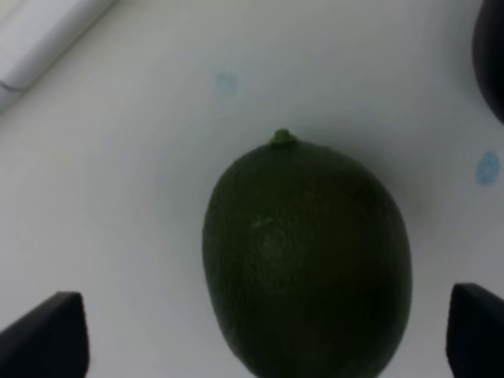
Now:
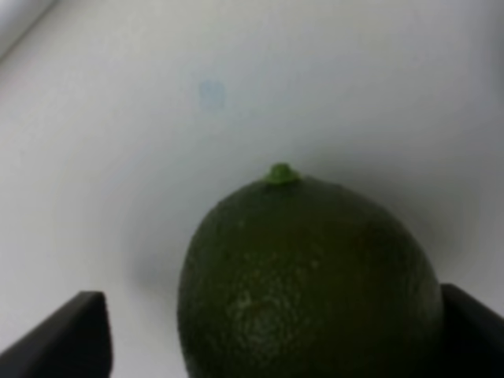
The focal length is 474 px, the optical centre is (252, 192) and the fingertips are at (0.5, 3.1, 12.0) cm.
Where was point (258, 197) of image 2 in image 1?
[266, 152]
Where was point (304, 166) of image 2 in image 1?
[300, 134]
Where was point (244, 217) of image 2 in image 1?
[256, 167]
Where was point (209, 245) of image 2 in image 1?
[228, 189]
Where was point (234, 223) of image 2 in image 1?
[248, 172]
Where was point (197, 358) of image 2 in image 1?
[219, 274]
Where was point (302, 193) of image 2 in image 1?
[299, 149]
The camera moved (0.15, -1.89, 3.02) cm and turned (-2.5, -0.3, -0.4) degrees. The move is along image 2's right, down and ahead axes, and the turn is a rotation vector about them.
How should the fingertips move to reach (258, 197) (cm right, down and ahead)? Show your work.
Match in image 1: (266, 152)
Lens distortion: small
With the camera's turn undone = (266, 152) rotated by (2.5, 0.3, 0.4) degrees = (269, 131)
Parallax in y = 131 - 197 = -66 px
Pixels from centre = 131 - 192 = -61 px
Depth = (focal length * move down - pixels from centre * move ahead) / parallax = (474 * (-1.89) - (-61) * 3.02) / (-66) = (-895.86 - (-184.22)) / (-66) = -711.64 / (-66) = 10.8 cm
Right of the camera = (x - centre x) * depth / focal length = (258 - 252) * 10.8 / 474 = 0.1 cm
Down from the camera = (y - centre y) * depth / focal length = (197 - 192) * 10.8 / 474 = 0.1 cm
From the fingertips = (right, down, depth) - fingertips = (0.1, 0.1, 10.8) - (0.5, 3.1, 12.0) = (-0.4, -3.0, -1.2) cm
Is that point where the fingertips would close? no
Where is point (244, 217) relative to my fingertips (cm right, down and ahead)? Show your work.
Match in image 1: (256, 167)
Lens distortion: small
With the camera's turn undone = (256, 167) rotated by (2.5, 0.3, 0.4) degrees = (259, 146)
Parallax in y = 146 - 217 = -71 px
Pixels from centre = 146 - 192 = -46 px
Depth = (focal length * move down - pixels from centre * move ahead) / parallax = (474 * (-1.89) - (-46) * 3.02) / (-71) = (-895.86 - (-138.92)) / (-71) = -756.94 / (-71) = 10.7 cm
Right of the camera = (x - centre x) * depth / focal length = (244 - 252) * 10.7 / 474 = -0.2 cm
Down from the camera = (y - centre y) * depth / focal length = (217 - 192) * 10.7 / 474 = 0.6 cm
From the fingertips = (right, down, depth) - fingertips = (-0.2, 0.6, 10.7) - (0.5, 3.1, 12.0) = (-0.7, -2.5, -1.3) cm
Is that point where the fingertips would close? no
